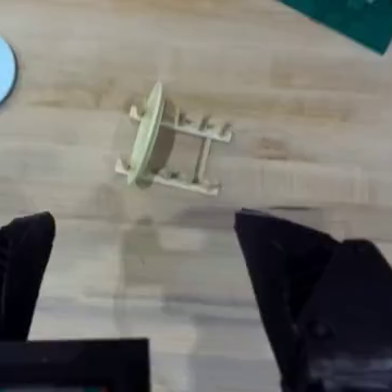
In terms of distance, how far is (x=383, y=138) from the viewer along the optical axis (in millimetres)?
526

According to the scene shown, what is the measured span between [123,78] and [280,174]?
228 millimetres

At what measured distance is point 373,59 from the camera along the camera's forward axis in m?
0.534

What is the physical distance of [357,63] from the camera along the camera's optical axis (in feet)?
1.744

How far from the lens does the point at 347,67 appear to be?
529 mm

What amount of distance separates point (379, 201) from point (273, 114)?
0.165 metres

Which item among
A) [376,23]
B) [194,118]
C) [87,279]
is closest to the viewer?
[87,279]

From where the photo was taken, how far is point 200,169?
1.604 ft

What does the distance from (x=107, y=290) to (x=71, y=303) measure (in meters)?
0.045

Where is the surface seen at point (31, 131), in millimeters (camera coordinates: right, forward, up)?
(-205, 473, 81)

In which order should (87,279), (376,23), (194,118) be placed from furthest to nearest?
(376,23), (194,118), (87,279)

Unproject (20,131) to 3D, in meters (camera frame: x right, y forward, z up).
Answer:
(-0.219, 0.472, 0.081)

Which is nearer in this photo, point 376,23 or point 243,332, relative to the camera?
point 243,332

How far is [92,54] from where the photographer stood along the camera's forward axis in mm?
492

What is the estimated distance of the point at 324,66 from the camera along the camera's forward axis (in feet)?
1.726

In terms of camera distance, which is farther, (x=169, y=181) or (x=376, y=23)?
(x=376, y=23)

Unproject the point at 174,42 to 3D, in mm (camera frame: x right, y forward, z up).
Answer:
(-28, 506, 197)

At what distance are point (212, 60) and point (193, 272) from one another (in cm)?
26.7

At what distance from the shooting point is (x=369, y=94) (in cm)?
52.9

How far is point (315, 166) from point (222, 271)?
0.566ft

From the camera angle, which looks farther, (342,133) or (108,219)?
(342,133)

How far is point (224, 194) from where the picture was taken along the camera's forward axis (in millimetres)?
495

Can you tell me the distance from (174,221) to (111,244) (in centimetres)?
8.1
